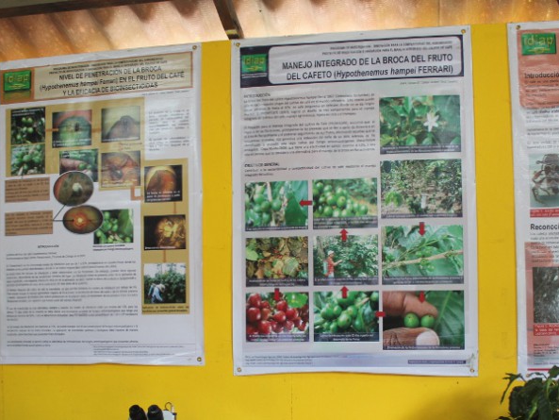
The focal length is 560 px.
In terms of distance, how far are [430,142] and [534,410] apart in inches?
39.4

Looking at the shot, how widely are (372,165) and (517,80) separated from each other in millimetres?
644

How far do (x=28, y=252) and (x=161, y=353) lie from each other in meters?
0.72

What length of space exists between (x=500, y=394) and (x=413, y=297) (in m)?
0.48

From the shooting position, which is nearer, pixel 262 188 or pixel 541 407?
pixel 541 407

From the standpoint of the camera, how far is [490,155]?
217cm

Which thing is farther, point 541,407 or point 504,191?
point 504,191

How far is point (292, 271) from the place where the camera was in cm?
220

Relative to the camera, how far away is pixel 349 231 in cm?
218

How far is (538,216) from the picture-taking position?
7.02ft

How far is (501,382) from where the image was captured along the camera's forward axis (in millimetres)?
2132

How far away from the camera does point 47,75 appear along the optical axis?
2.40 metres

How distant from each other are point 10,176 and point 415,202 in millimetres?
1712

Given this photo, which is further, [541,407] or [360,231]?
[360,231]

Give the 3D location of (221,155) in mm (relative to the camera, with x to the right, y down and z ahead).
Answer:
(-236, -224, 2276)

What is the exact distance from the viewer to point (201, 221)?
7.45ft

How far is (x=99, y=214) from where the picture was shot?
2317mm

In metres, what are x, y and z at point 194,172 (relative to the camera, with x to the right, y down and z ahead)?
(-0.35, -0.16, 2.28)

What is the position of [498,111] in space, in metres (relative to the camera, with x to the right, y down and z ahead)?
(0.85, -0.38, 2.18)

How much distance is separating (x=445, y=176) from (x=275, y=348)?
943mm

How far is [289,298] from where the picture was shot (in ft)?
7.23
